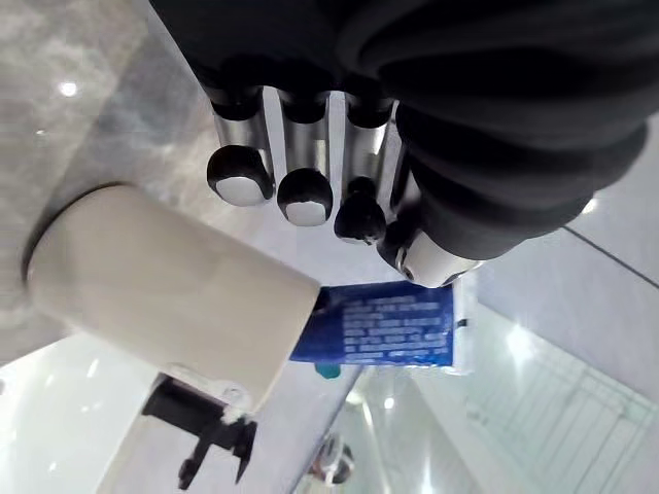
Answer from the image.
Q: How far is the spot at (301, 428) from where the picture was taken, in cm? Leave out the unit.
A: 56.6
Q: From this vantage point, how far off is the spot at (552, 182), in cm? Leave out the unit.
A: 5.5
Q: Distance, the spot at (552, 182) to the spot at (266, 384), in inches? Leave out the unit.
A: 4.7
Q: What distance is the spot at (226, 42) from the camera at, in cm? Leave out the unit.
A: 7.4
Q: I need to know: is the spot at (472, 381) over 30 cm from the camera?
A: Yes
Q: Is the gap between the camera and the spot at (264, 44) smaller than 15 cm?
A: Yes
